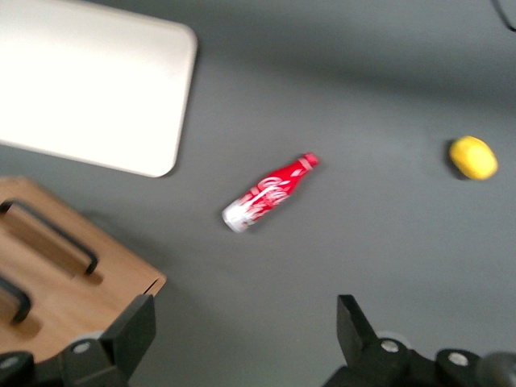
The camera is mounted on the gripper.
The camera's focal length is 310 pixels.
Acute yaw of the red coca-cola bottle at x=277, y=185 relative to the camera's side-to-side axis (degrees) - 38 degrees
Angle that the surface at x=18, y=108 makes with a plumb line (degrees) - 90 degrees
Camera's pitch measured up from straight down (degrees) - 10 degrees
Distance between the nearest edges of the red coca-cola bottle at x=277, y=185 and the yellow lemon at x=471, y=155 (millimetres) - 220 mm
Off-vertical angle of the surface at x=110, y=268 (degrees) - 3 degrees
